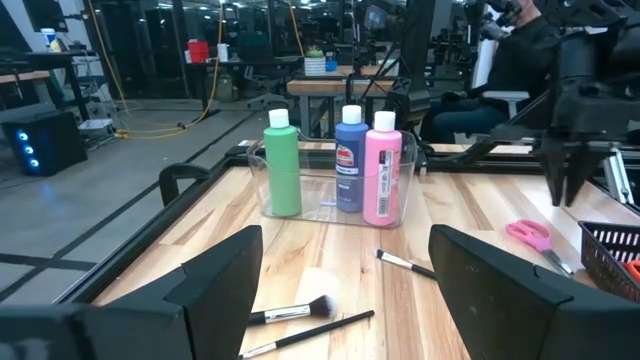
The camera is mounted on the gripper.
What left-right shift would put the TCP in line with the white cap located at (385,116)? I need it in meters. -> 0.071 meters to the right.
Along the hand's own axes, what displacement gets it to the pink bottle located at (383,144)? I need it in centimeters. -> In the end effector's own frame, reaching the pink bottle located at (383,144) takes a move of 6.8 centimeters to the right, 4.1 centimeters down and 31.6 centimeters forward.
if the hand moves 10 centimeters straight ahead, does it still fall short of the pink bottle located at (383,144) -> Yes.
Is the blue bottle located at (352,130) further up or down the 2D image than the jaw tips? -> The blue bottle located at (352,130) is further up in the 2D image.
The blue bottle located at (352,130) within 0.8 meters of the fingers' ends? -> Yes.
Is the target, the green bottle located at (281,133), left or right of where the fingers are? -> The green bottle located at (281,133)? left.
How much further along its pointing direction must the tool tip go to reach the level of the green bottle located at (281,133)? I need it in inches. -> The green bottle located at (281,133) is 14.1 inches ahead.
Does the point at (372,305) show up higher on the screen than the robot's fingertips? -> No.
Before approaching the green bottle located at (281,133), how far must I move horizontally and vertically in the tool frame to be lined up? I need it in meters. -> The in-plane displacement from the gripper axis to the green bottle located at (281,133) amounts to 0.069 meters to the left and 0.035 meters down.
